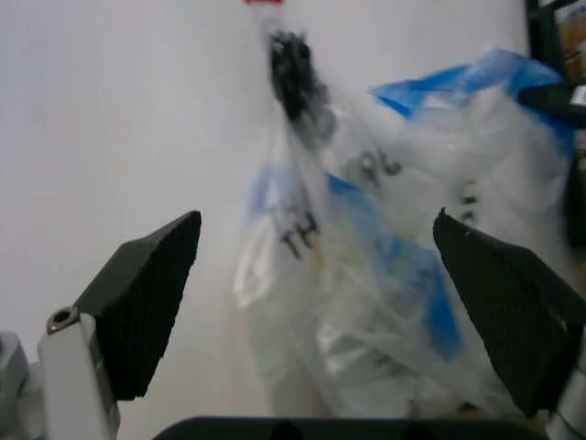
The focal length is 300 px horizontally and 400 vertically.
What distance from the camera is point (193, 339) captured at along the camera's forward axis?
388 mm

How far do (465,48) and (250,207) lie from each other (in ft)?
1.471

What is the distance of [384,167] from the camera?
0.444m

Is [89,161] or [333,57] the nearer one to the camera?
[89,161]

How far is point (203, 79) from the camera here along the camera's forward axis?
381 mm

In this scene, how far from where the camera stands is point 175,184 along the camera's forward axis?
37.2 cm

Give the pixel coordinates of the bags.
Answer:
(394, 303)

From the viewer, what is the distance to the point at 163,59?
36.4 centimetres

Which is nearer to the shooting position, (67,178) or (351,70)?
(67,178)

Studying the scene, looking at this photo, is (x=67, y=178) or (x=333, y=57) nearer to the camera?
(x=67, y=178)

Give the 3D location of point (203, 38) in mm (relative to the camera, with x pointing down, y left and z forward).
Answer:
(-177, 114, 379)

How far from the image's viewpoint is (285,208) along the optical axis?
15.25 inches

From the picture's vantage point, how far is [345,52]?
45.1 centimetres

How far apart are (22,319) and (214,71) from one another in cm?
30.6

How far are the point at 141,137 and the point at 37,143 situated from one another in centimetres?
10.5

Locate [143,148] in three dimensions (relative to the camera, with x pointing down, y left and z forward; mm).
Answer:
(-67, 181, 360)

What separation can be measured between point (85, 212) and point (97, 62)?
0.130 m

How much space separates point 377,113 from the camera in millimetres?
474
